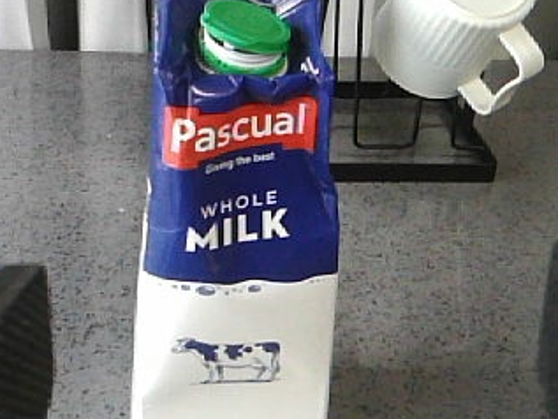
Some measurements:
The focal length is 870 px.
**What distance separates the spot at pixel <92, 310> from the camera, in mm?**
453 mm.

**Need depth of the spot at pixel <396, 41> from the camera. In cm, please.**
53.5 cm.

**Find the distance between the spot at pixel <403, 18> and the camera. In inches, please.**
20.4 in.

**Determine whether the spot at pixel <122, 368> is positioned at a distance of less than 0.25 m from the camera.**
No.

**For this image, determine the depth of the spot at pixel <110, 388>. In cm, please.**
41.0 cm.

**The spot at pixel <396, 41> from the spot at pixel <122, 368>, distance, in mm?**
257 mm.

